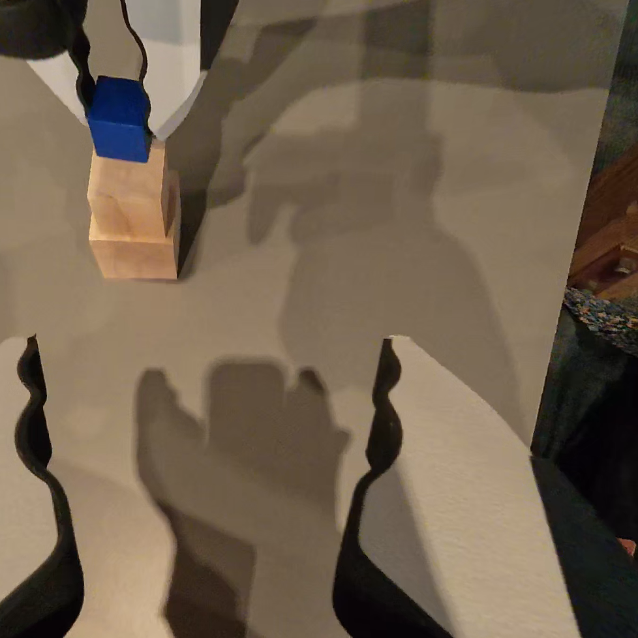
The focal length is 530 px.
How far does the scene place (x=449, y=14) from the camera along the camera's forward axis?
48.1 cm

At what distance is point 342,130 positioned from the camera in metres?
0.421

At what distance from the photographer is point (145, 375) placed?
0.322 metres

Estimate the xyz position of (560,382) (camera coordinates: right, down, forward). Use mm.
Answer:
(204, 62, 518)

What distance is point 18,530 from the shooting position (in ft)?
0.209

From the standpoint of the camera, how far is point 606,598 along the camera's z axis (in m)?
0.071

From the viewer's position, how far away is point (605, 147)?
1542 mm

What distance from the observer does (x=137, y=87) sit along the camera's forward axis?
9.31 inches

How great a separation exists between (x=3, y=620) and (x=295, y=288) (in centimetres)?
31.8

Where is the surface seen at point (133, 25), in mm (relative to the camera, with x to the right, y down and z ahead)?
(-69, -103, 189)

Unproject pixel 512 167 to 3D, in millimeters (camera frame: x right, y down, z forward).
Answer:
(132, -106, 438)

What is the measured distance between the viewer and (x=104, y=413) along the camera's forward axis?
12.08 inches

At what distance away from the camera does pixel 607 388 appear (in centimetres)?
51.1
